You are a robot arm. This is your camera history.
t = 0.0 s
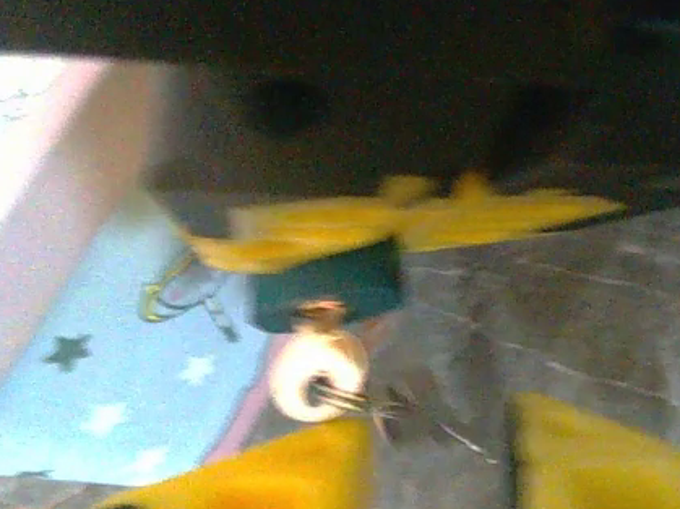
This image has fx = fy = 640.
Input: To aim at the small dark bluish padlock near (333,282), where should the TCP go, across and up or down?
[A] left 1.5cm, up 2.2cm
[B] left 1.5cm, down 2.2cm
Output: A
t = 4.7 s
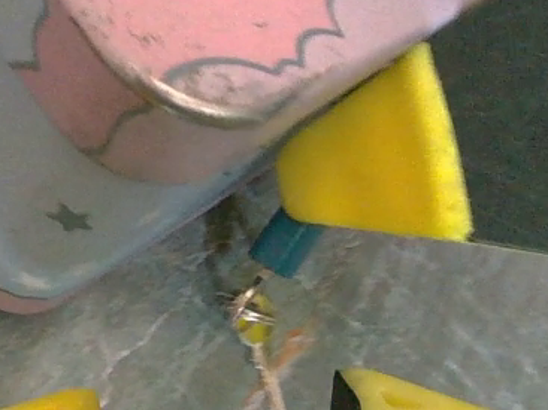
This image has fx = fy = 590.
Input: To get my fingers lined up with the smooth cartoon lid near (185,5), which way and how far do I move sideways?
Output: Left 0.4cm
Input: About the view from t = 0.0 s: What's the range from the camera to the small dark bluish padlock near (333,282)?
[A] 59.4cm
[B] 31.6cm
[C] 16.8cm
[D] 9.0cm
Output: D
